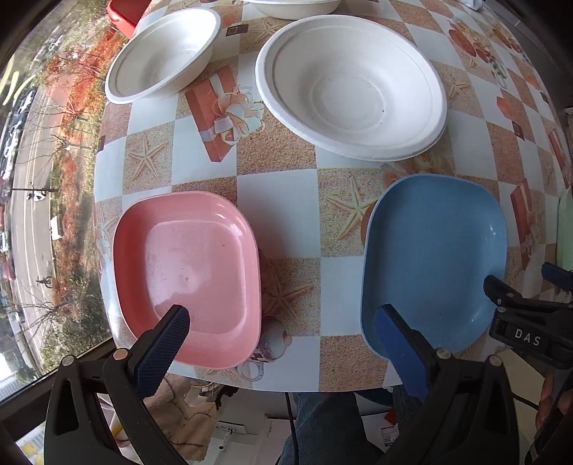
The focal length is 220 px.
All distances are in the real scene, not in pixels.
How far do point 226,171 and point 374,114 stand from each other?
134 millimetres

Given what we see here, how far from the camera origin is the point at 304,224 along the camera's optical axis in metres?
0.168

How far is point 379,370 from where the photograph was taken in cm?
17.1

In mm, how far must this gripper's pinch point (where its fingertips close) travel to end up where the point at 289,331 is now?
62

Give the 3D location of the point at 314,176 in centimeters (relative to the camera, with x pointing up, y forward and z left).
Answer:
(5.2, 16.4, -2.5)

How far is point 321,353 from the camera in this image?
0.176m

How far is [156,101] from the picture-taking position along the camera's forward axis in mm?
172

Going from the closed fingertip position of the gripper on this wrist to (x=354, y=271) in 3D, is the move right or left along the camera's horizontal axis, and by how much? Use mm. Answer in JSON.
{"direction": "right", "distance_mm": 56}

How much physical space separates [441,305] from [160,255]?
263 millimetres

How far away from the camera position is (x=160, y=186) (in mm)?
178

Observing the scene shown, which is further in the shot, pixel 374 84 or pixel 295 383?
pixel 295 383

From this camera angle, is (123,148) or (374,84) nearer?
(374,84)

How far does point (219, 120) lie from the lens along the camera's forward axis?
16.6 cm

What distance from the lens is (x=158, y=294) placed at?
187 millimetres

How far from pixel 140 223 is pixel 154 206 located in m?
0.025

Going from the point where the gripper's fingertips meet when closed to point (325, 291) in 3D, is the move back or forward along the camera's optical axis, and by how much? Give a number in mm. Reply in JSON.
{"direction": "forward", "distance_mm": 38}

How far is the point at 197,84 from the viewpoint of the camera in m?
0.164

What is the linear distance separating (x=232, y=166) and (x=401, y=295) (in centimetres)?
17.5

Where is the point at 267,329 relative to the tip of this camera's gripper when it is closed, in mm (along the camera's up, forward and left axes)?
(-38, 47, 12)

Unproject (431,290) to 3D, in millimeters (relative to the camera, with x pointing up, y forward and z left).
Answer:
(-40, 155, -128)

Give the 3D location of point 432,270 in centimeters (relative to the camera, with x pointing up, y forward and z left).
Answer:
(-2.3, 15.4, -12.7)

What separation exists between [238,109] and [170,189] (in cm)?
9.3

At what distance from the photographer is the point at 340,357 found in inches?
6.84

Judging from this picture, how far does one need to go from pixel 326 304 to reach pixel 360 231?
6.4 centimetres
